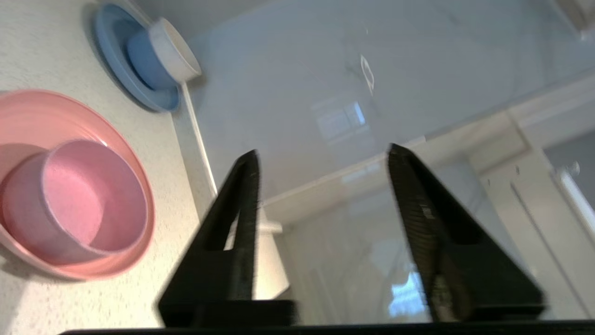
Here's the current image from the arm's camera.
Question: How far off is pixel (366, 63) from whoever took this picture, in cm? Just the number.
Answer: 55.8

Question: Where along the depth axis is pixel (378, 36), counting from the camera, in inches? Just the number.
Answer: 22.2

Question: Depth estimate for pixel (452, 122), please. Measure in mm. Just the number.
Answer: 501

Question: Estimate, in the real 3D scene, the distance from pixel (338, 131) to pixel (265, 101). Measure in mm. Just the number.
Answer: 157

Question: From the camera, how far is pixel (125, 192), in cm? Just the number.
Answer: 32.4

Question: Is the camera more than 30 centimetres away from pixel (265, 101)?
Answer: Yes

